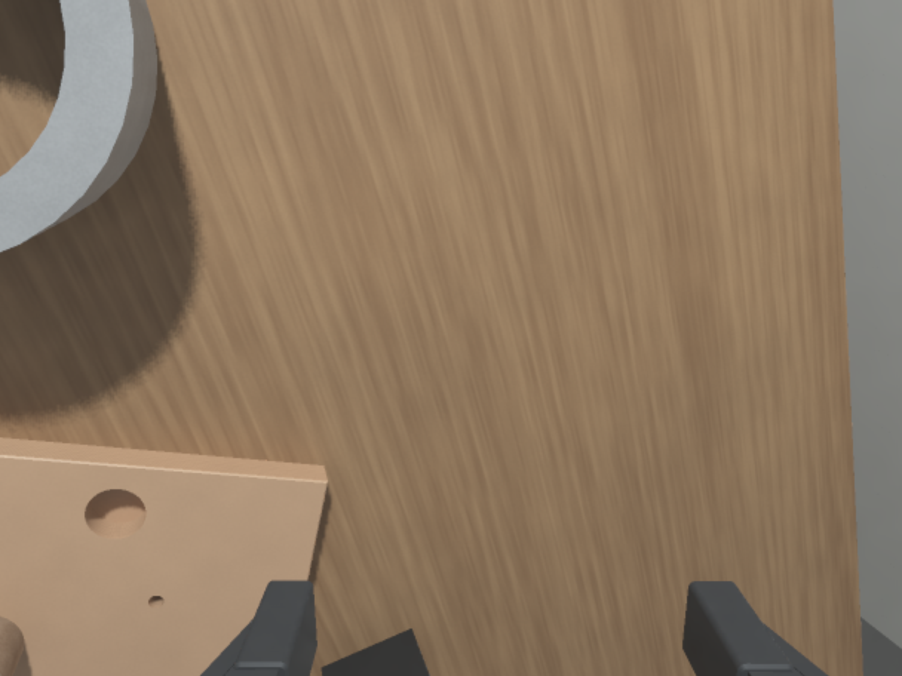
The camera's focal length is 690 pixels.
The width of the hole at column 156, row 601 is 5 millimeters.
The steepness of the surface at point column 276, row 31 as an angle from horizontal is 0 degrees.
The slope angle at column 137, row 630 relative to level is 0 degrees.
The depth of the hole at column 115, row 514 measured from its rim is 10 millimeters.
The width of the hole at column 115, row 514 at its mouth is 18 millimeters.
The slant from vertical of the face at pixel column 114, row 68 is 90 degrees.
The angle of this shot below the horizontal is 66 degrees.
